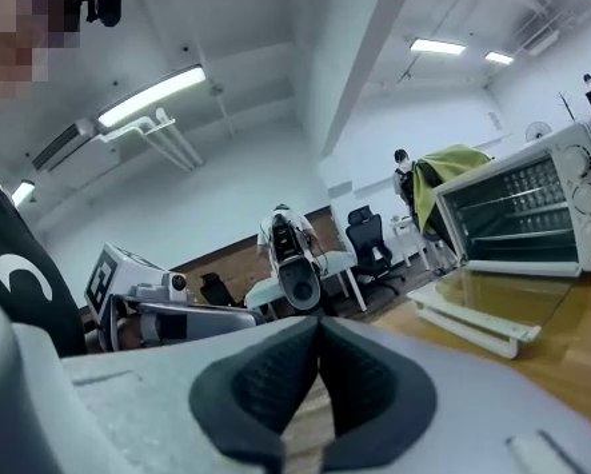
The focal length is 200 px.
Q: Point x=490, y=323 and point x=275, y=311: how much farther off is the second one?
A: Roughly 2.73 meters.
Q: camera to point x=403, y=99 distance pls
A: Roughly 3.00 meters.
Q: what is distance of point x=175, y=179 to the camera
A: Roughly 3.03 meters.
Q: what depth is point x=244, y=152 at
A: Roughly 3.08 meters.
Q: I want to know how far point x=382, y=200 is from the camera.
A: Roughly 3.07 meters.
Q: Could you estimate how far point x=155, y=188 is from the camera?
A: Roughly 3.01 meters.
